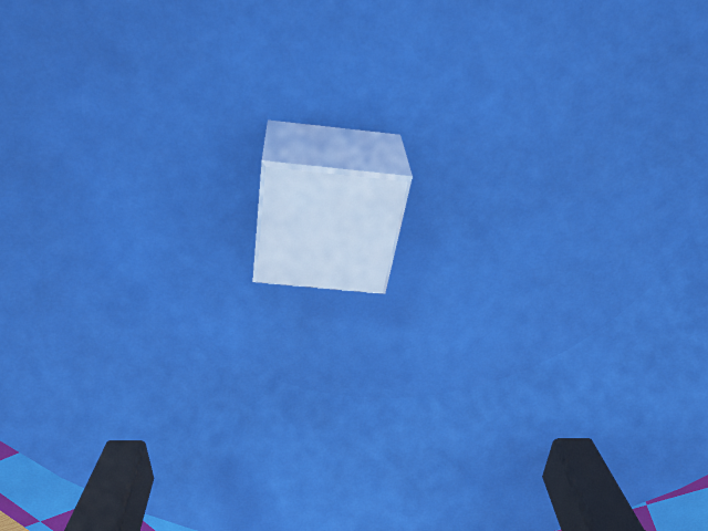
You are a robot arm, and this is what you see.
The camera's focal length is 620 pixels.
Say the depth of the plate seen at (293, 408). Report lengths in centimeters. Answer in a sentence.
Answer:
The scene depth at the plate seen at (293, 408) is 16.7 cm.
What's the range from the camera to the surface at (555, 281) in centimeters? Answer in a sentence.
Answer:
In camera coordinates, the surface at (555, 281) has a depth of 14.9 cm.
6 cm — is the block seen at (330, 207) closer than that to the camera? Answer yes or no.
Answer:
no
